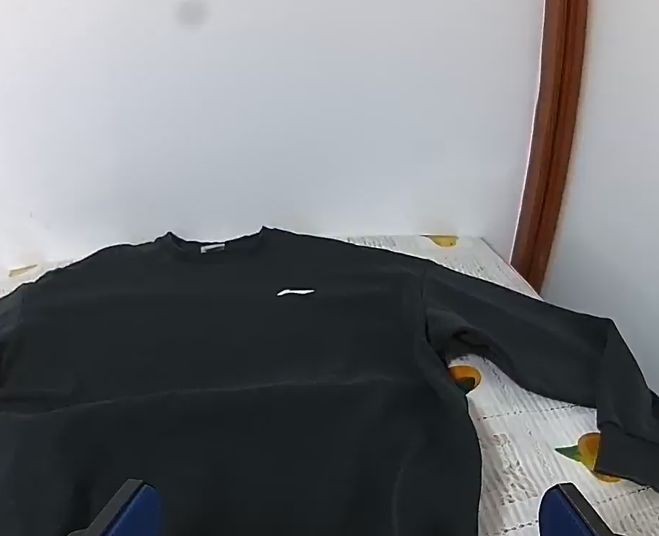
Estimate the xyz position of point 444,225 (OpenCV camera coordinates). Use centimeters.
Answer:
(20.0, -7.9, 77.1)

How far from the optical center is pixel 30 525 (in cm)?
24.8

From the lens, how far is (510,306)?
1.785 ft

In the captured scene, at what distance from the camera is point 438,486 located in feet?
0.924

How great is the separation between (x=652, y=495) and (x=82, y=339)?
2.059ft

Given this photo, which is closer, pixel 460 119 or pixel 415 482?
pixel 415 482

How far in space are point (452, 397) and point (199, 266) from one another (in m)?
0.411

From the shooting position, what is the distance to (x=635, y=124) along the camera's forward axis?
0.508 metres

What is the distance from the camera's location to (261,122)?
65.6 cm

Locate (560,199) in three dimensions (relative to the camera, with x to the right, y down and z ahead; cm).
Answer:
(39.6, -13.4, 70.4)

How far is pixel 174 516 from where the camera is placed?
27.5cm

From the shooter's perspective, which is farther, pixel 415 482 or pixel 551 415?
pixel 551 415

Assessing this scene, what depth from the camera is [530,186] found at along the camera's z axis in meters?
0.739

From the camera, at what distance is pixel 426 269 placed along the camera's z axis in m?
0.607

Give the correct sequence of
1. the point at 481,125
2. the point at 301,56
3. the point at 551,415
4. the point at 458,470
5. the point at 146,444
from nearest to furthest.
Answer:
1. the point at 458,470
2. the point at 146,444
3. the point at 551,415
4. the point at 301,56
5. the point at 481,125

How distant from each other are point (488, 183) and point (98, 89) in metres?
0.660

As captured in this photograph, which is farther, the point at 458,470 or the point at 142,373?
the point at 142,373

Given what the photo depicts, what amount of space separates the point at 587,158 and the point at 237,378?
2.024ft

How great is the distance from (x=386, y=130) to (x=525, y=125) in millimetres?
252

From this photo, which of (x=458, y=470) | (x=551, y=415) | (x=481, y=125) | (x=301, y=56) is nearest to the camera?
(x=458, y=470)

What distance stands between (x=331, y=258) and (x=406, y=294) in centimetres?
14.4

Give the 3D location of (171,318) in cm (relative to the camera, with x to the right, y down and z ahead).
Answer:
(-18.9, 5.4, 50.9)

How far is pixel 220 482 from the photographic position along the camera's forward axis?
30.4 centimetres
